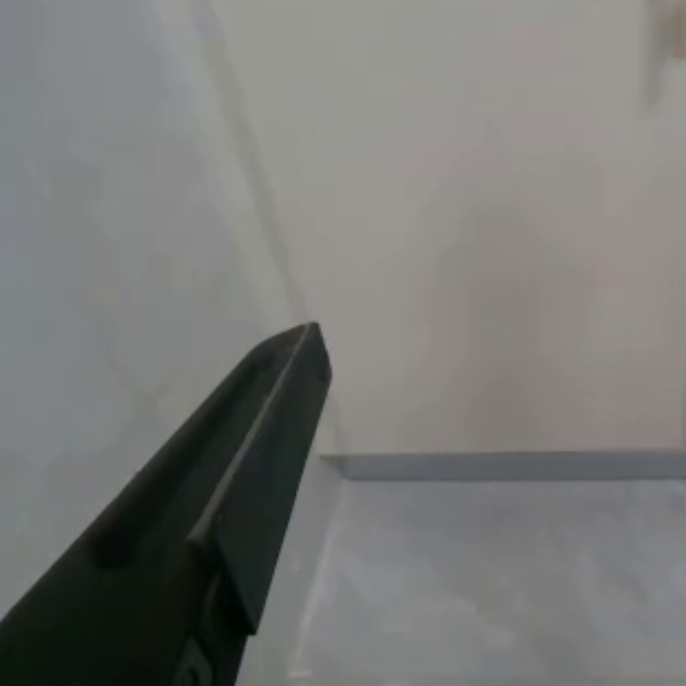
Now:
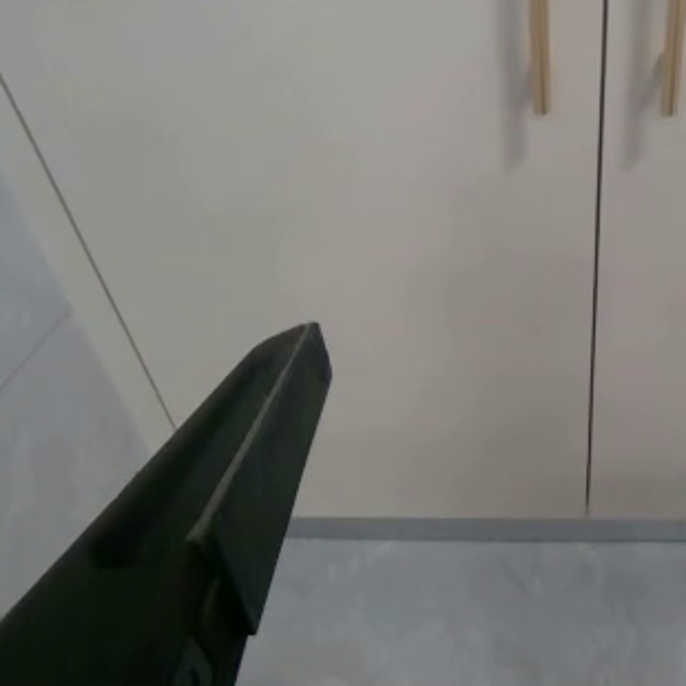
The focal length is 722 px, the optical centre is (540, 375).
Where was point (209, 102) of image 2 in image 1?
[395, 55]
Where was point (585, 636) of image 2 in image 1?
[684, 558]
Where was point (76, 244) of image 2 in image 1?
[260, 189]
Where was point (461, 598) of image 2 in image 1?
[566, 528]
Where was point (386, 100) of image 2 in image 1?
[549, 49]
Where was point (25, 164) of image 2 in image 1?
[227, 116]
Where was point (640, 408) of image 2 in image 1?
out of view
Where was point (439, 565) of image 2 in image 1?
[542, 500]
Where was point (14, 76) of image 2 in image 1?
[231, 36]
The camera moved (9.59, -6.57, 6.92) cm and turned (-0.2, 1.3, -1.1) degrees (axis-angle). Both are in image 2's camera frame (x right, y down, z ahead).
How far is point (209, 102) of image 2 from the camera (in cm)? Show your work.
Same point in image 1: (395, 55)
Lens distortion: small
Corrected for the turn = (395, 55) rotated by (0.2, -1.3, 1.1) degrees = (384, 48)
Disparity in x = 384 - 209 = 175 px
Pixels from centre = 384 - 540 = -156 px
Depth = (focal length · move right - pixels from centre · move ahead) / disparity = (722 · 9.59 - (-156) · 6.92) / 175 = (6923.98 - (-1079.52)) / 175 = 8003.5 / 175 = 45.7 cm
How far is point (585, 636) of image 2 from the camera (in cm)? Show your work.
Same point in image 1: (684, 558)
Lens distortion: small
Corrected for the turn = (684, 558) rotated by (0.2, -1.3, 1.1) degrees = (663, 557)
Disparity in y = 557 - 636 = -79 px
Pixels from centre = 557 - 375 = 182 px
Depth = (focal length · move down - pixels from centre · move ahead) / disparity = (722 · (-6.57) - 182 · 6.92) / (-79) = (-4743.54 - 1259.44) / (-79) = -6002.98 / (-79) = 76.0 cm
